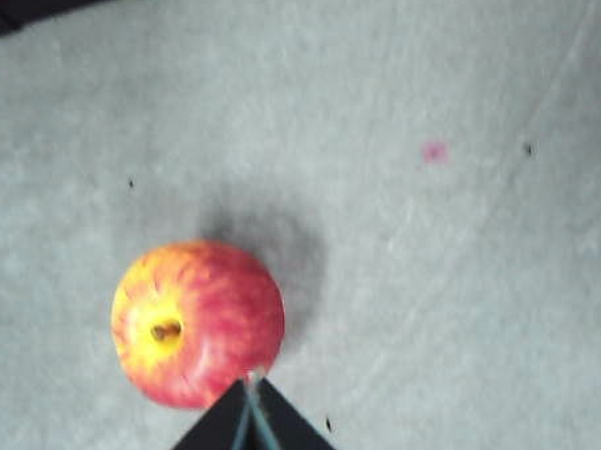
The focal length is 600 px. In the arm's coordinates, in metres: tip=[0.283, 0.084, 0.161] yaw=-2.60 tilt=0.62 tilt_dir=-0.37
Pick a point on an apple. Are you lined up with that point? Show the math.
Apple: at (197, 313)
Going straight down, the gripper lands at: (384, 368)
Error right in the image: about -0.062 m
Error up in the image: about 0.022 m
Image right, in the arm's axes = (cos(yaw), sin(yaw)) = (cos(-2.60), sin(-2.60)) = (-0.857, -0.516)
Image up, in the arm's axes = (-sin(yaw), cos(yaw)) = (0.516, -0.857)
Move = error right * image right + error up * image up = -0.062 * (-0.857, -0.516) + 0.022 * (0.516, -0.857) = (0.064, 0.013) m
Target = tip + move = (0.283, 0.084) + (0.064, 0.013) = (0.347, 0.097) m
Length of the move = sqrt(0.064^2 + 0.013^2) = 0.065 m
Lined up (within 0.02 m)? 0.065 >= 0.02, so no
